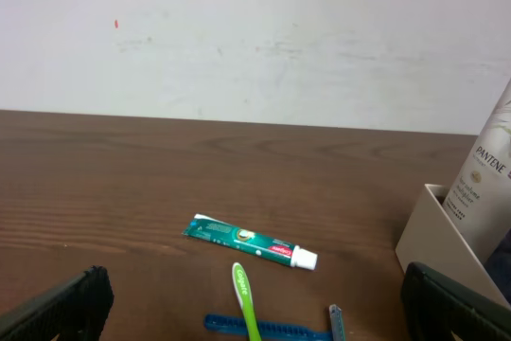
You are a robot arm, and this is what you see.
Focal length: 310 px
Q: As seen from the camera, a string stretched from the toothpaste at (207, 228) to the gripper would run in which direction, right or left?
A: Right
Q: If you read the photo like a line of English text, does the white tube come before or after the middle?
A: After
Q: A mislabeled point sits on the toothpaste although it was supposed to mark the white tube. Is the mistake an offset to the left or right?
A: Left
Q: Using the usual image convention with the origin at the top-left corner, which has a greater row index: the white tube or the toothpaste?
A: The toothpaste
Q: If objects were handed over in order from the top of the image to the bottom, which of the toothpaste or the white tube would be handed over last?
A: The toothpaste
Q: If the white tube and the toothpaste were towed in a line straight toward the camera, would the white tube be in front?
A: Yes
